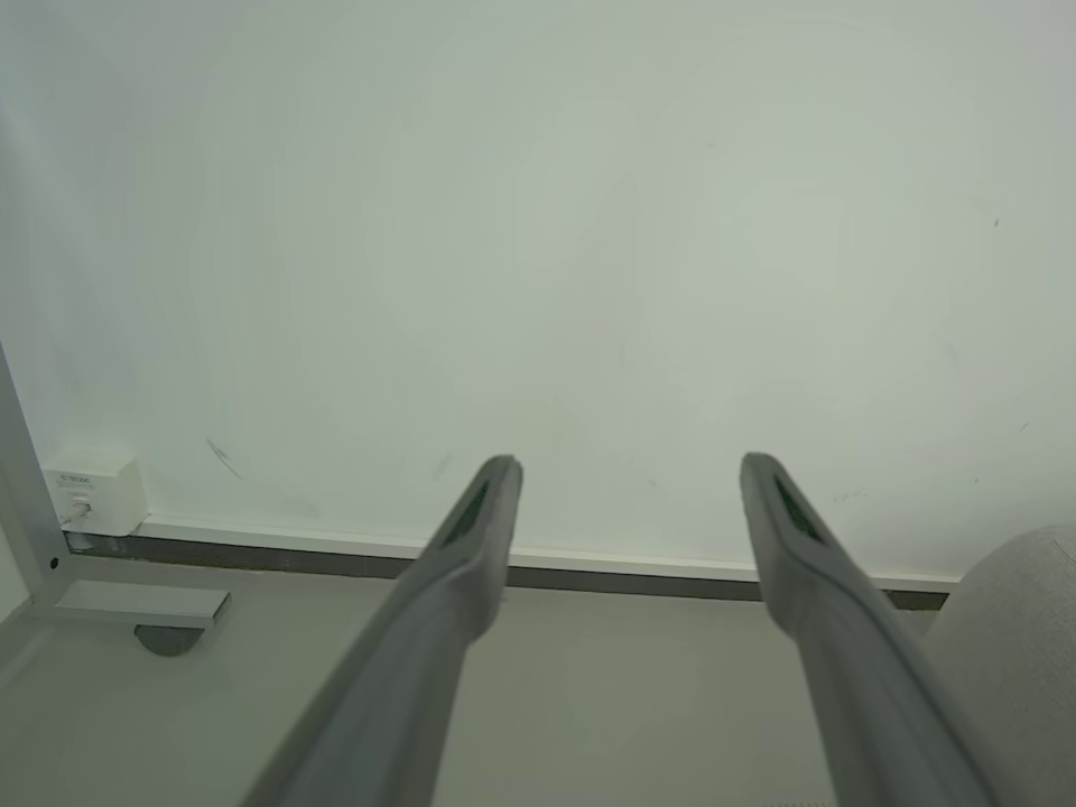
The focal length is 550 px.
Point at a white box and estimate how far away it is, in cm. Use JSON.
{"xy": [95, 493], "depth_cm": 61.8}
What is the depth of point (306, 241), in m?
0.565
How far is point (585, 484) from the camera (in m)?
0.739
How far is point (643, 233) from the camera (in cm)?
59.5
